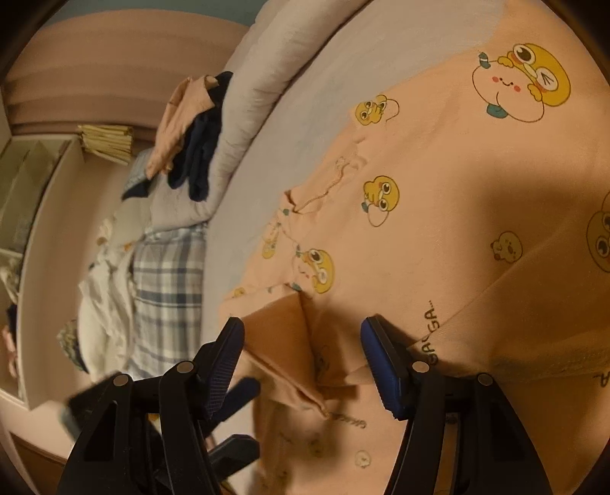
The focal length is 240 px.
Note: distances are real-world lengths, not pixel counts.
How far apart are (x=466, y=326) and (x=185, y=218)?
0.743 m

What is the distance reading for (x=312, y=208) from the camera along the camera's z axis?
181 millimetres

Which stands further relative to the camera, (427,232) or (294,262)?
(294,262)

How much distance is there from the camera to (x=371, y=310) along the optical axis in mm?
117

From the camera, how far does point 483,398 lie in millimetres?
50

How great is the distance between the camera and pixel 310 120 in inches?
8.46

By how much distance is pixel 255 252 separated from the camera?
0.927 feet

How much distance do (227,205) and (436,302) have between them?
500 mm

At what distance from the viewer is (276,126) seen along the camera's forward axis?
30.7 cm

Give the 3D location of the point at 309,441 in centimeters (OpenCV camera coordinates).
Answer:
(0.4, 13.8, 14.0)

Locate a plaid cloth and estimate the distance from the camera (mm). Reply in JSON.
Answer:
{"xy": [167, 274], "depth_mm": 639}

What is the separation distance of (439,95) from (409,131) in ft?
0.091

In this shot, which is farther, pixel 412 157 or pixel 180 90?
pixel 180 90

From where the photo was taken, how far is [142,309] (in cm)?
61.8

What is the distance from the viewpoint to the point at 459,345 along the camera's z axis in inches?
2.81

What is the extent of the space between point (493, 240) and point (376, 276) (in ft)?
0.208

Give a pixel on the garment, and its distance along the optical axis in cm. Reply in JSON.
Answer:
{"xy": [438, 171], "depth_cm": 8.8}

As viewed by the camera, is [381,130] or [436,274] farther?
[381,130]

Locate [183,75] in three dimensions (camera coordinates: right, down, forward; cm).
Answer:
(-57.8, -88.8, 75.1)
